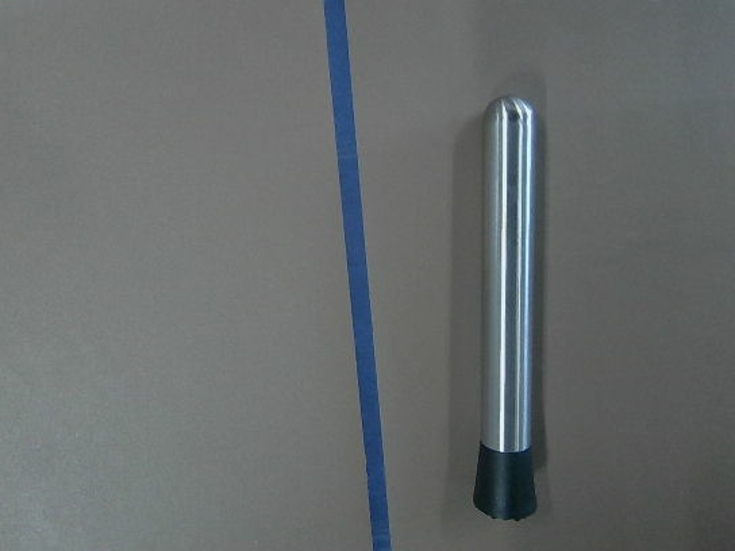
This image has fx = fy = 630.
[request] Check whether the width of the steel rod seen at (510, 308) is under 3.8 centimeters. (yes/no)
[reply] Yes.
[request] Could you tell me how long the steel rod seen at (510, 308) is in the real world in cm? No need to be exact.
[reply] Roughly 21 centimeters.
